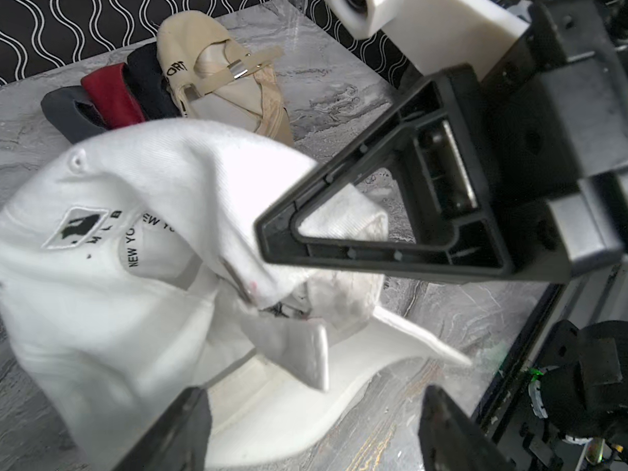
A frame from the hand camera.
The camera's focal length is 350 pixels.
From the wrist camera's point of view, how high or low is the strap @ 252,63 relative to the gripper's aim?
[A] down by 4.5cm
[B] up by 4.5cm
Answer: B
How far ahead of the fingertips is the strap @ 252,63, measured along the gripper's pointing direction?
[A] 21.4cm
[B] 42.4cm
Answer: B
Give the lateral move that would center the gripper on the strap @ 252,63.
[A] right by 8.2cm
[B] left by 8.2cm
Answer: B
